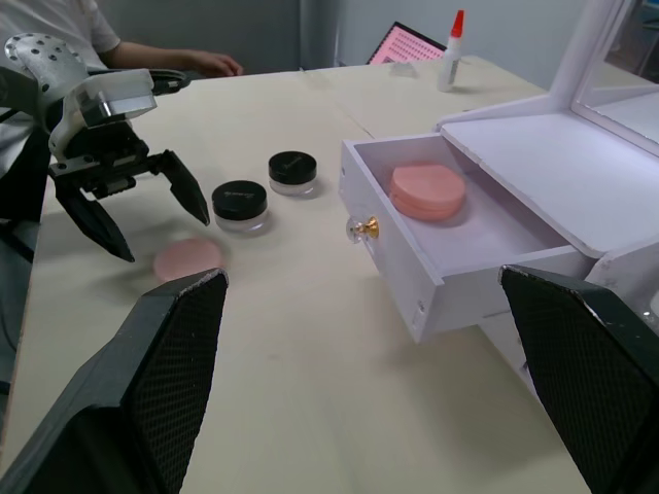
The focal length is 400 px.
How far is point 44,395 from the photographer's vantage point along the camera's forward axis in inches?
10.18

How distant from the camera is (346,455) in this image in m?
0.24

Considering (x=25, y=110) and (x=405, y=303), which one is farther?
(x=25, y=110)

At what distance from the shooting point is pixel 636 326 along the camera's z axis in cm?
6.6

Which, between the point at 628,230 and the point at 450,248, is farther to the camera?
the point at 450,248

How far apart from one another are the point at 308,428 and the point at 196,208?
210 millimetres

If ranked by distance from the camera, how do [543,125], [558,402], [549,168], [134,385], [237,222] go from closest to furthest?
1. [134,385]
2. [558,402]
3. [549,168]
4. [543,125]
5. [237,222]

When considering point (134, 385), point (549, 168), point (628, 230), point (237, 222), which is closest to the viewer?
point (134, 385)

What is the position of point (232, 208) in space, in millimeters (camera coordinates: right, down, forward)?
(-90, -30, 375)

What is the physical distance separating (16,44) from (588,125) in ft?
1.48

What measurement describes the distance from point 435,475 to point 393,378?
0.210 ft

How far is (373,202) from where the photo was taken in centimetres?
25.2

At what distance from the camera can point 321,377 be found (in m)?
0.28

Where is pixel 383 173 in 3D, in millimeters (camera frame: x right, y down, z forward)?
(39, -50, 302)

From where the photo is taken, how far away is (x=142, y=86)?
0.26 m

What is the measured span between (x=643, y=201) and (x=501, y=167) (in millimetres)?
80

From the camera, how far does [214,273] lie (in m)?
0.10

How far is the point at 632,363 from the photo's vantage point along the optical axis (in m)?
0.06

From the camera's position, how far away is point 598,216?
0.721 ft

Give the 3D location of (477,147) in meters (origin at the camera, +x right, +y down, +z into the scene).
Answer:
(0.099, -0.063, 0.275)

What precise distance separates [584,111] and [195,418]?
0.37m

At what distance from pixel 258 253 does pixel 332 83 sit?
1.444 feet

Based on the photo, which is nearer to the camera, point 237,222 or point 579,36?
point 579,36
